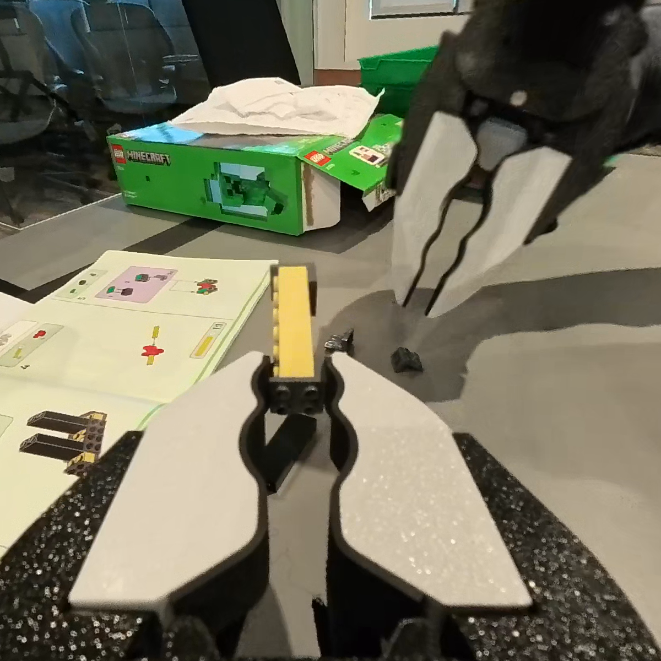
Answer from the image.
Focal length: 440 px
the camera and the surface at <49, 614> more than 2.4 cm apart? Yes
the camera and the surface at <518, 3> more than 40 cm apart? No
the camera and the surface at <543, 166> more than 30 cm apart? No
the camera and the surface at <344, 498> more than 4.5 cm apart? Yes
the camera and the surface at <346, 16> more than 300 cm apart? Yes
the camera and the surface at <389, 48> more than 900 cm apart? No
